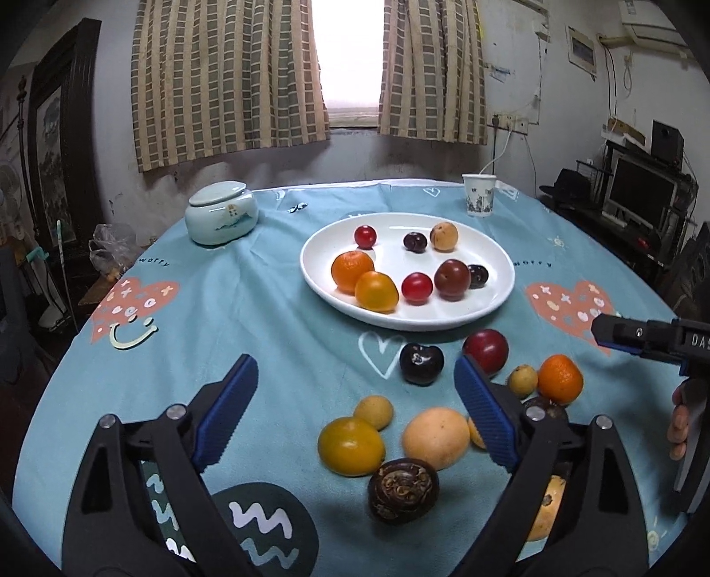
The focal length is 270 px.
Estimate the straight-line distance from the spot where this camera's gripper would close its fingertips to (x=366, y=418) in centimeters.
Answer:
6.5

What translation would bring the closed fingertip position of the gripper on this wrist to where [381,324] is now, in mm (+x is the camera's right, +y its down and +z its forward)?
(23, 2, 102)

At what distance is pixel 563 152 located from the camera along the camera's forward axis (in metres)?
1.030

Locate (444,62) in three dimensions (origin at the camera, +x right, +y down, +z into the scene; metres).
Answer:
(0.330, -0.805, 0.724)

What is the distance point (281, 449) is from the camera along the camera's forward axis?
156mm

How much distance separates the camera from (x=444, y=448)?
13.5 centimetres

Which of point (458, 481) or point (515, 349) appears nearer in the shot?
point (458, 481)

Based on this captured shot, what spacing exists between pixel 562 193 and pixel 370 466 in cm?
137.9

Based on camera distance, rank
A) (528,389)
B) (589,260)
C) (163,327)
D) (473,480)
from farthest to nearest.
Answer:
(589,260) → (163,327) → (528,389) → (473,480)

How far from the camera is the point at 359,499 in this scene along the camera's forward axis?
12.7 cm

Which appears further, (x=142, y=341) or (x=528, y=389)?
(x=142, y=341)

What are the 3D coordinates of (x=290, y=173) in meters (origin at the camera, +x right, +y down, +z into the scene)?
(-0.272, -0.457, 1.069)

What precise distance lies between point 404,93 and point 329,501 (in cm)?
112.6

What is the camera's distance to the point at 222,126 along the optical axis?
0.824m

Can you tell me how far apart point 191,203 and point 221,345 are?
11.24 inches

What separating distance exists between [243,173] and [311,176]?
30.0 cm

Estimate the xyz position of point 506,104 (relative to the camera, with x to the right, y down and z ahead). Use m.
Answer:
(0.703, -0.825, 0.925)

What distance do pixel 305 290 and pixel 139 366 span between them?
20.6 centimetres

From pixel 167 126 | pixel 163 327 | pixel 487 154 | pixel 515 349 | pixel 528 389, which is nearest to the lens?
pixel 528 389

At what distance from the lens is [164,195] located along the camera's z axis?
102.3 centimetres

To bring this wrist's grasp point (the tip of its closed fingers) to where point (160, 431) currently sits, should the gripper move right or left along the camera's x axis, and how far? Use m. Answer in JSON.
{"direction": "left", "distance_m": 0.056}

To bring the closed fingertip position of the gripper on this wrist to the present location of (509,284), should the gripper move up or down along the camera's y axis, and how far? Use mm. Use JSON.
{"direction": "up", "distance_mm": 31}

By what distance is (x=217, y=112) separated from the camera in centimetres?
84.5

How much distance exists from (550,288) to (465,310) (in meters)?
0.149

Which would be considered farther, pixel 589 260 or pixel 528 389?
pixel 589 260

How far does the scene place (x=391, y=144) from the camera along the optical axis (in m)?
1.040

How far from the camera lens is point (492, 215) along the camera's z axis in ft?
1.638
